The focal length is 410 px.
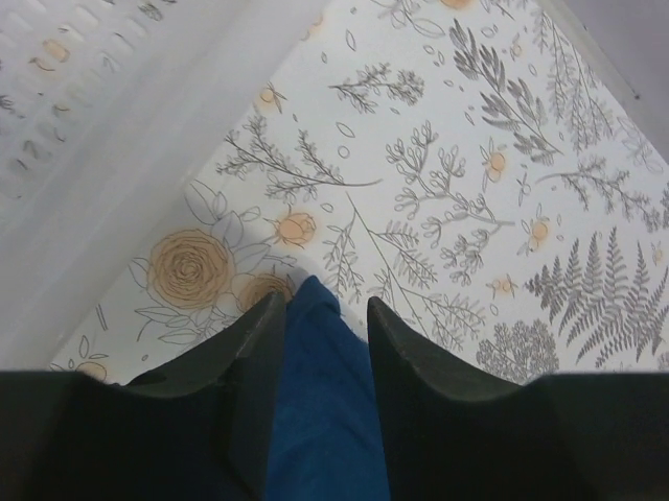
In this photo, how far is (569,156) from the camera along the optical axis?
26.9 centimetres

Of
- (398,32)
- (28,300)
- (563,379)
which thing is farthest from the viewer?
(398,32)

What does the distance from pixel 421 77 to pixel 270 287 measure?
14.2cm

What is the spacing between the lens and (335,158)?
0.21m

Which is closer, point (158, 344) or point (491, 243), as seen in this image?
point (158, 344)

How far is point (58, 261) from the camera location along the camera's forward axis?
0.584 ft

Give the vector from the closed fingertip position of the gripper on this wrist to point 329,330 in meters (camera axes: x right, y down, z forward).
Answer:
(0.003, 0.021, 0.059)

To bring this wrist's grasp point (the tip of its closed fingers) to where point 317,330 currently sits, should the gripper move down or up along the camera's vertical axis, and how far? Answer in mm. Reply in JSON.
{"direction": "down", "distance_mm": 21}

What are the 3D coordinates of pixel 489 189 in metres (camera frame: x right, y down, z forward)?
(0.100, -0.040, 0.251)

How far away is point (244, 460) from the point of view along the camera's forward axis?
0.278 ft

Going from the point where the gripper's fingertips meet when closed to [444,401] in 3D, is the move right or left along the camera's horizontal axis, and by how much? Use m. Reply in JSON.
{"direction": "right", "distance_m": 0.016}

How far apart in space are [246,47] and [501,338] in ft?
0.76

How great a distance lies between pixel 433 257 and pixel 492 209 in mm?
51

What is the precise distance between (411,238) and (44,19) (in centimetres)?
19.8

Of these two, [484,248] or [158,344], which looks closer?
[158,344]

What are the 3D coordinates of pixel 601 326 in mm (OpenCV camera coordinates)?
(204, 53, 301)

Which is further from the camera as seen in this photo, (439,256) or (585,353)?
(585,353)

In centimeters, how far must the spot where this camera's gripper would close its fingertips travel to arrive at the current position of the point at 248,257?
7.0

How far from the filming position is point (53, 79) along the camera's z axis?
0.549 ft

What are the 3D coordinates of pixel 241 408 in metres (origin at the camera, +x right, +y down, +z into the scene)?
(-0.017, 0.031, 0.081)

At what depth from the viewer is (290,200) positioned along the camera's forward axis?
8.26 inches

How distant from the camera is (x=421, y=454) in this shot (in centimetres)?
6.5

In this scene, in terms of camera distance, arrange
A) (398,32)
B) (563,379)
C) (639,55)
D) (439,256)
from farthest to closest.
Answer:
(639,55) → (439,256) → (398,32) → (563,379)

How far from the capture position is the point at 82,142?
0.569 feet

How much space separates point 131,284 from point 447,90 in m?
0.20

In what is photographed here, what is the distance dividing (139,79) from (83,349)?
0.407 ft

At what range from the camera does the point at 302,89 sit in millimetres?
205
